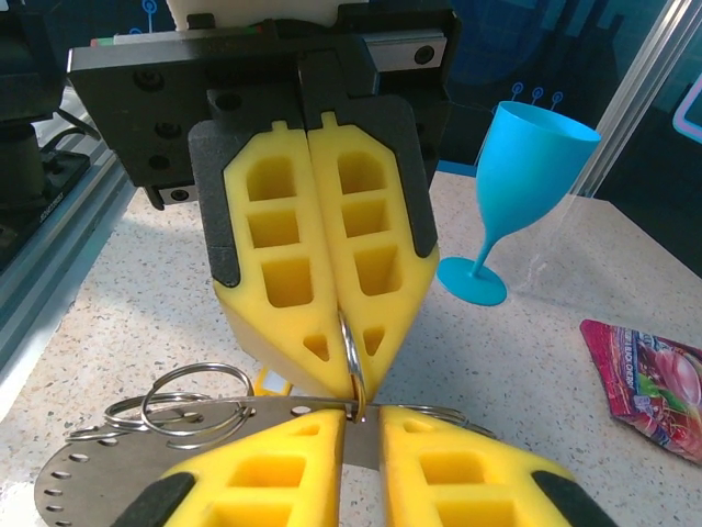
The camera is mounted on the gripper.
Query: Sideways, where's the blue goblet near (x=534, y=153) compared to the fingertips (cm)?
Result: right 13.2 centimeters
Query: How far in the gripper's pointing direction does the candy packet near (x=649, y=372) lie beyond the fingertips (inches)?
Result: approximately 7.8 inches
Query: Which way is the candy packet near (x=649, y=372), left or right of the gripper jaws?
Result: right
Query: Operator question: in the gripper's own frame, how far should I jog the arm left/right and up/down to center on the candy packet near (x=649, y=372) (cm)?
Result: right 23.3 centimeters, down 15.1 centimeters
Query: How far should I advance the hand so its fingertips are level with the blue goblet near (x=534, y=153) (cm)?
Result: approximately 25.4 centimeters
